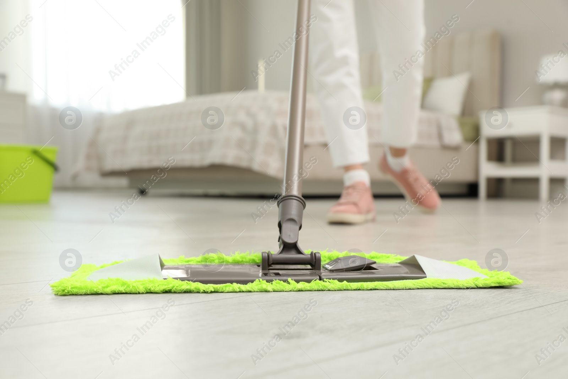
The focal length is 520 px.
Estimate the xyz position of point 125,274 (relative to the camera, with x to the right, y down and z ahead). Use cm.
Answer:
(-15, 8, 50)

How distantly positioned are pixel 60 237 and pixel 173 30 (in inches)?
175

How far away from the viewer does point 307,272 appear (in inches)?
20.7

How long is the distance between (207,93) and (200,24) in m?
0.70

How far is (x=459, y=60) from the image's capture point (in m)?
3.85

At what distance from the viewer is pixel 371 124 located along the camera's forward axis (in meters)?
2.86

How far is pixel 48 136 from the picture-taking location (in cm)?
433

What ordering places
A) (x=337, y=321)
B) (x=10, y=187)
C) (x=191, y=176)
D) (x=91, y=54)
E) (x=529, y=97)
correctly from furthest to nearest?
(x=91, y=54) > (x=529, y=97) > (x=191, y=176) > (x=10, y=187) > (x=337, y=321)

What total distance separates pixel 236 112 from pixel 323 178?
557 millimetres

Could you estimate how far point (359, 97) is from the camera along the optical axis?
1.35m

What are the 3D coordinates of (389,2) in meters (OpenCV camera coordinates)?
(0.27, -0.48, 1.33)

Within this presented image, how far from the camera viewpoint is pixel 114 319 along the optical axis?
0.38 meters

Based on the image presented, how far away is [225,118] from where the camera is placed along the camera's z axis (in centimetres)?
268

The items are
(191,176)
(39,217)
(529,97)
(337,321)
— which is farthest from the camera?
(529,97)

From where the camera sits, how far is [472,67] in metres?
3.79

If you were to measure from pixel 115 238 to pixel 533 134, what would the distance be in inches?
117

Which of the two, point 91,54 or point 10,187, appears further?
point 91,54

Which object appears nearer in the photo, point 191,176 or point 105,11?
point 191,176

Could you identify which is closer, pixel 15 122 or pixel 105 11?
pixel 15 122

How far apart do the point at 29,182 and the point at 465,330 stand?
92.5 inches

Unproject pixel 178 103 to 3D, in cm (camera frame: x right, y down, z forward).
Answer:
(-62, -51, 306)

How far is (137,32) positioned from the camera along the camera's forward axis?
4.56 metres

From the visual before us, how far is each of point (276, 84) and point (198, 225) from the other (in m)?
4.15
